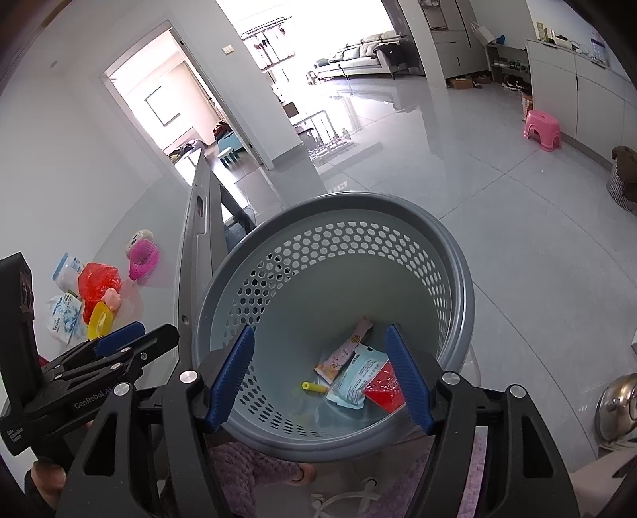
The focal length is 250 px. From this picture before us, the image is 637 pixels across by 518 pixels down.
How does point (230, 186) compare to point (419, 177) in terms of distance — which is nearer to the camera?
point (419, 177)

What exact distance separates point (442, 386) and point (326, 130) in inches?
112.55

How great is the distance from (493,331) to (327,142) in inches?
85.11

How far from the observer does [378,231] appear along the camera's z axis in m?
0.27

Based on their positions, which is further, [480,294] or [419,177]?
[419,177]

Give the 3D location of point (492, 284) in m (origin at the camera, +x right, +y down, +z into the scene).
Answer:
(0.691, 0.050, 0.805)

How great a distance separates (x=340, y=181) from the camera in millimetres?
1634

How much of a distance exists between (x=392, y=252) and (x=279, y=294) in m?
0.17

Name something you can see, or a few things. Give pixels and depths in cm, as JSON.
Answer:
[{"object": "basket", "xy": [458, 255], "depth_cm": 16.4}]

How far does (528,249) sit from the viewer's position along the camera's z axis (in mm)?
792

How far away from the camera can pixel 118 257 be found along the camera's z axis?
533mm

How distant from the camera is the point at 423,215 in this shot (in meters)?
0.20

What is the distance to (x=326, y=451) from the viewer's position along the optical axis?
0.392ft

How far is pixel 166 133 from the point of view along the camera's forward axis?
4.39 m

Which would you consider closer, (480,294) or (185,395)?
(185,395)

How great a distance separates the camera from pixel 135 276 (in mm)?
332

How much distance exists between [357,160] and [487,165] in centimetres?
97.4

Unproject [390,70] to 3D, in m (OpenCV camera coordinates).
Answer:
(1.187, -3.373, 2.938)
